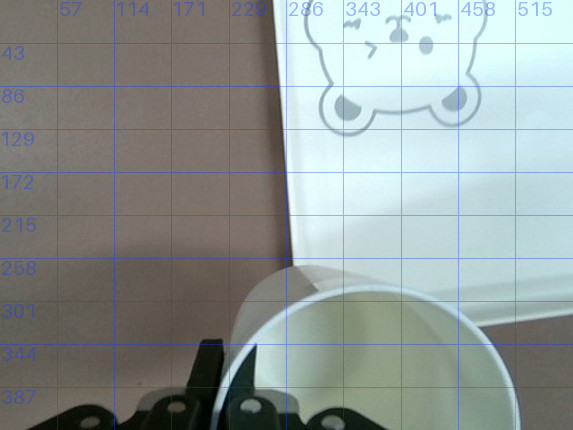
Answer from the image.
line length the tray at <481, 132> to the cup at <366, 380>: 16.5 centimeters
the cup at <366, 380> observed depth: 19.8 centimeters
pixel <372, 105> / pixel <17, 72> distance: 18.9 centimeters
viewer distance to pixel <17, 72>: 24.4 centimeters
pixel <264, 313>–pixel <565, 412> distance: 28.3 centimeters
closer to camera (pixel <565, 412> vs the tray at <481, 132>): the tray at <481, 132>
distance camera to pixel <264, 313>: 14.3 centimeters
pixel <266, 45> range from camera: 26.2 centimeters
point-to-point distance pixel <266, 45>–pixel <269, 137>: 4.9 centimeters
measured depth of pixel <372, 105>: 27.4 centimeters
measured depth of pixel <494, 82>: 28.4 centimeters
